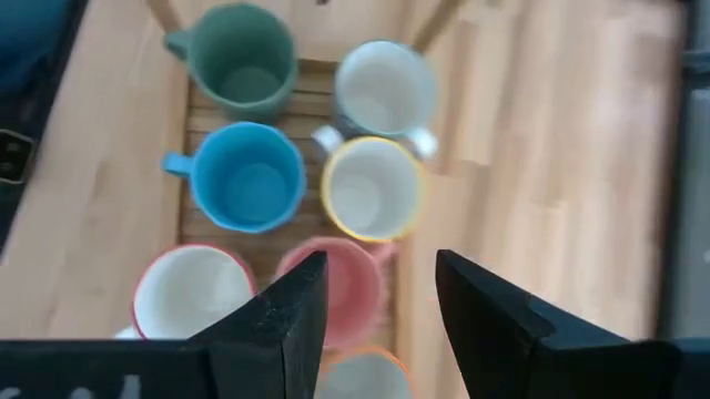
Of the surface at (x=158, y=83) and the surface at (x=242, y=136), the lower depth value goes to the surface at (x=242, y=136).
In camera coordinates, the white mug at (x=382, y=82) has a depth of 33.7 cm.
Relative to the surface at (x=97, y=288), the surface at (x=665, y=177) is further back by 13.9 cm.
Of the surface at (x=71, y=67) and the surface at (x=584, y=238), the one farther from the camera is the surface at (x=584, y=238).
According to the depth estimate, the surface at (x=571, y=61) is 47.3 cm from the camera.
